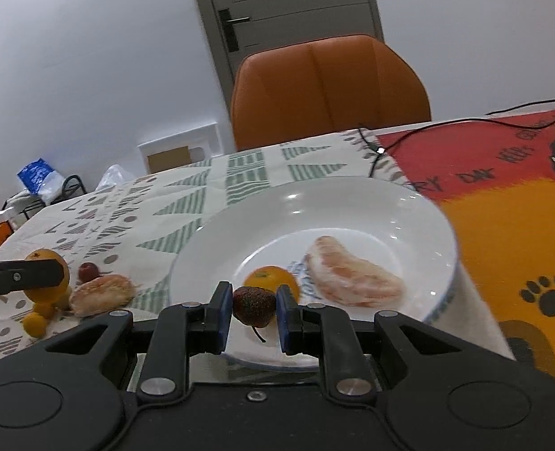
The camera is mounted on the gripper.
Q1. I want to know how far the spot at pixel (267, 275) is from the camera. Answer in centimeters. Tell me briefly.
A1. Measured from the camera, the spot at pixel (267, 275) is 21.4 cm away.

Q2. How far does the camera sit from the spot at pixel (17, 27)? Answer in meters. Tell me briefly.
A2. The distance from the camera to the spot at pixel (17, 27) is 1.266 m.

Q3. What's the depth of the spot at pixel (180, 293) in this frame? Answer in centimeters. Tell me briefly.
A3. The spot at pixel (180, 293) appears at a camera distance of 22.3 cm.

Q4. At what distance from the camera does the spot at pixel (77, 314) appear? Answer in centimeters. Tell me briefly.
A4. The spot at pixel (77, 314) is at a depth of 26.7 cm.

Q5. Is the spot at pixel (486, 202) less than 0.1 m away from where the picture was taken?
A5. no

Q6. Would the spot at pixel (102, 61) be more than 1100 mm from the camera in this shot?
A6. yes

